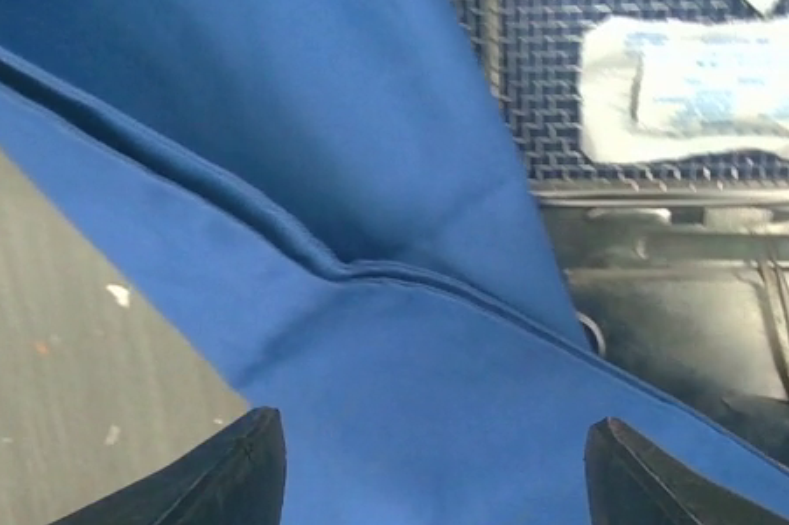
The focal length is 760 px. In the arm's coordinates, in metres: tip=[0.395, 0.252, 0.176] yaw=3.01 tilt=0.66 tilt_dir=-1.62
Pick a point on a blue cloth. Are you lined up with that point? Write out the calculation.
Blue cloth: at (207, 62)
Spot straight below the gripper: (454, 334)
Gap right in the image ≈ -0.087 m
Gap up in the image ≈ 0.087 m
Image right, in the arm's axes = (cos(yaw), sin(yaw)) = (cos(3.01), sin(3.01)) = (-0.991, 0.131)
Image up, in the arm's axes = (-sin(yaw), cos(yaw)) = (-0.131, -0.991)
Move = gap right × image right + gap up × image up = -0.087 × (-0.991, 0.131) + 0.087 × (-0.131, -0.991) = (0.075, -0.098) m
Target = tip + move = (0.395, 0.252) + (0.075, -0.098) = (0.470, 0.154) m
Length of the move = √(0.075² + (-0.098)²) = 0.123 m
Lined up (within 0.02 m)? 0.123 ≥ 0.02, so no
